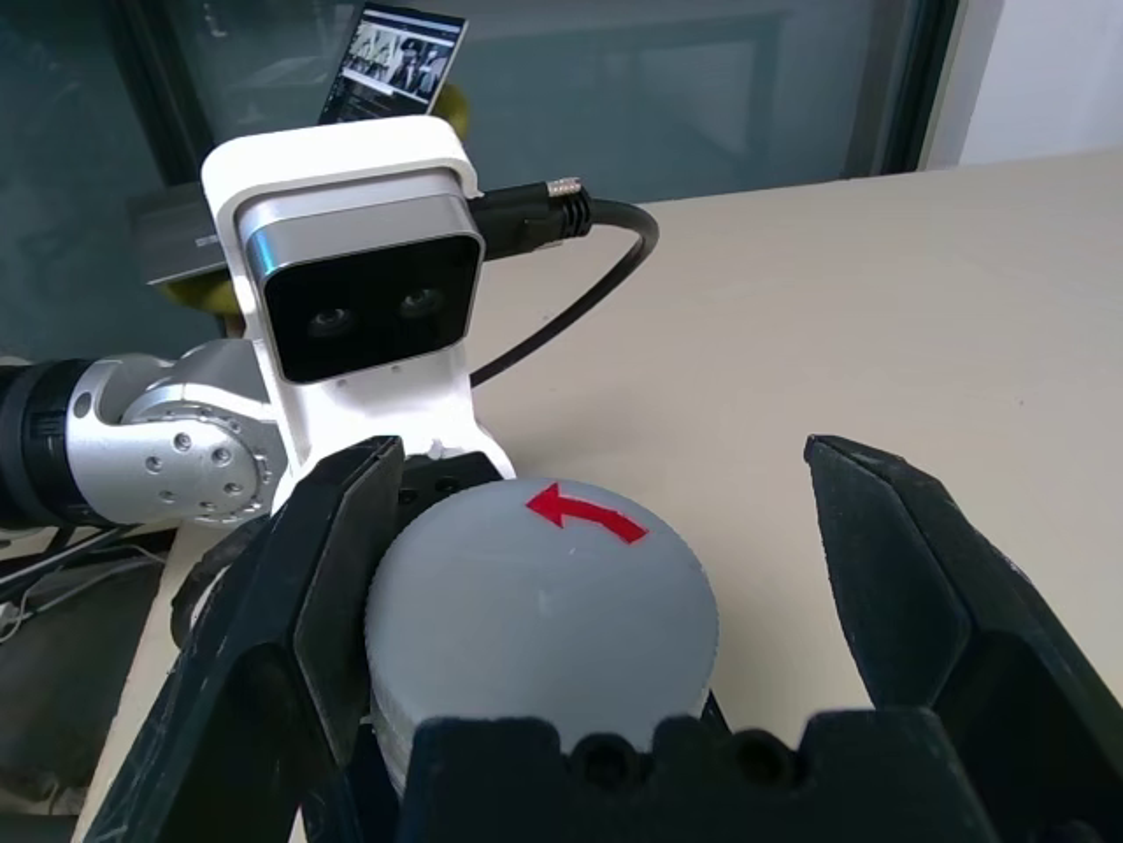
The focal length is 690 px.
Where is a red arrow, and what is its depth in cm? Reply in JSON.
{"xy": [548, 501], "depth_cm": 11.0}
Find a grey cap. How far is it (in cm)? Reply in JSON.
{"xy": [532, 598], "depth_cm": 9.6}
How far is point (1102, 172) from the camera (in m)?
0.762
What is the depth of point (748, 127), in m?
1.335
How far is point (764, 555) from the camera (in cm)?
33.7
